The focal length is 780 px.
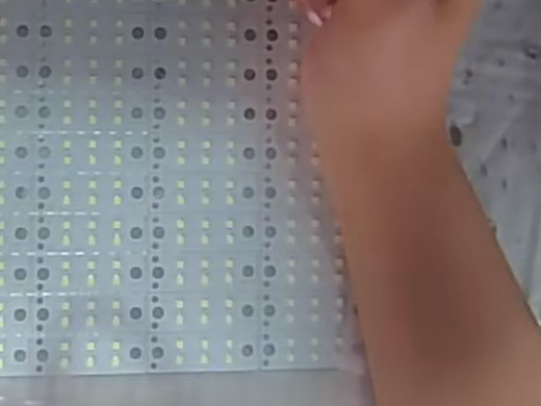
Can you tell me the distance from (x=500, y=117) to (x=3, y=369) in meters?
0.23

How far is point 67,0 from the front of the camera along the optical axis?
29.4cm

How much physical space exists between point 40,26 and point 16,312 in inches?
4.50

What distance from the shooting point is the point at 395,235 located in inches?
11.66

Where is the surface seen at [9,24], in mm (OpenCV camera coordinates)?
(-102, -70, 288)

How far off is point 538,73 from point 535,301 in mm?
96

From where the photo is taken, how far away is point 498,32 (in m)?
0.35

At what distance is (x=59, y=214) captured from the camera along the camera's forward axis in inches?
11.89

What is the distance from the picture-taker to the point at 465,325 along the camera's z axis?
297 mm

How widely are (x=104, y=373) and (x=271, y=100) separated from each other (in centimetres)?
12.9

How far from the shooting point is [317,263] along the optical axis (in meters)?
0.34

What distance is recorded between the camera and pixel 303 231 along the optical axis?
0.33m

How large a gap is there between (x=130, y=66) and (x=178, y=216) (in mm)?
64

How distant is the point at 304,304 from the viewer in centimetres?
33.7

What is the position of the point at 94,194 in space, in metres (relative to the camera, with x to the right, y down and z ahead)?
(-0.071, -0.003, 0.305)

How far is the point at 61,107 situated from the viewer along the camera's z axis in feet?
0.98

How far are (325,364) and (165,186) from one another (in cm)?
10.0

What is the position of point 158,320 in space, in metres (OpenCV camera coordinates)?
(-0.047, 0.047, 0.318)
